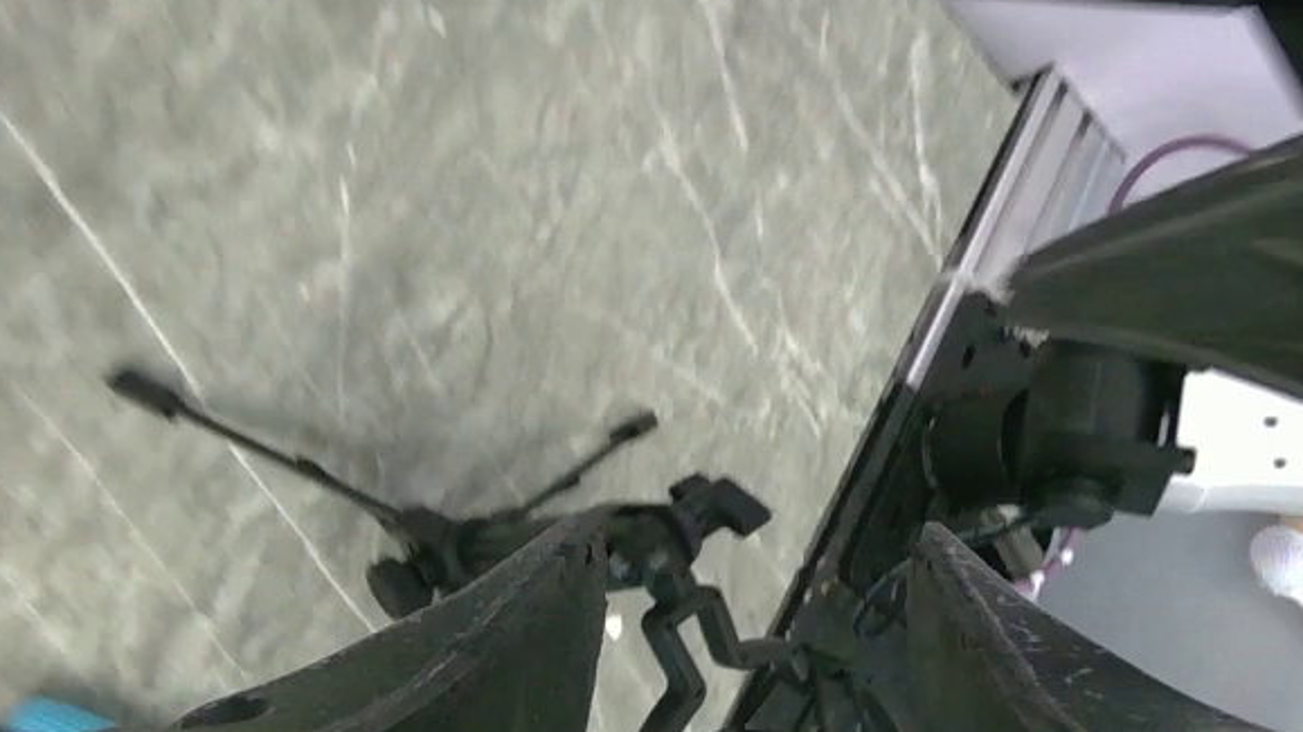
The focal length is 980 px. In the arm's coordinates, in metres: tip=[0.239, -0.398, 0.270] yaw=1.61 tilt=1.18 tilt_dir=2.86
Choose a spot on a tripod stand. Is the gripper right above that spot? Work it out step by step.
Tripod stand: at (451, 546)
Going straight down, the gripper lands at: (370, 567)
Gap right in the image ~ 0.019 m
Gap up in the image ~ 0.006 m
Image right, in the arm's axes = (cos(yaw), sin(yaw)) = (cos(1.61), sin(1.61)) = (-0.039, 0.999)
Image up, in the arm's axes = (-sin(yaw), cos(yaw)) = (-0.999, -0.039)
Move = gap right * image right + gap up * image up = 0.019 * (-0.039, 0.999) + 0.006 * (-0.999, -0.039) = (-0.007, 0.019) m
Goal = tip + move = (0.239, -0.398) + (-0.007, 0.019) = (0.232, -0.379) m
Distance to move = sqrt((-0.007)**2 + 0.019**2) = 0.02025 m
Lined up (within 0.02 m)? 0.02025 >= 0.02, so no
